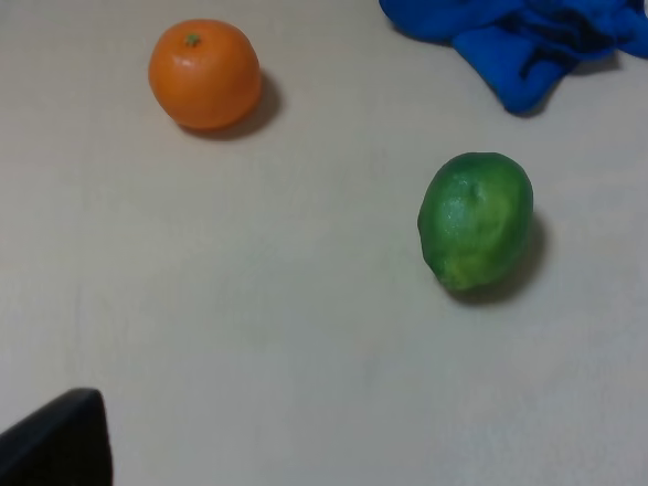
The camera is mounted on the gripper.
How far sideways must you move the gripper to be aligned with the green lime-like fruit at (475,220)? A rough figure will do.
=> 6 centimeters right
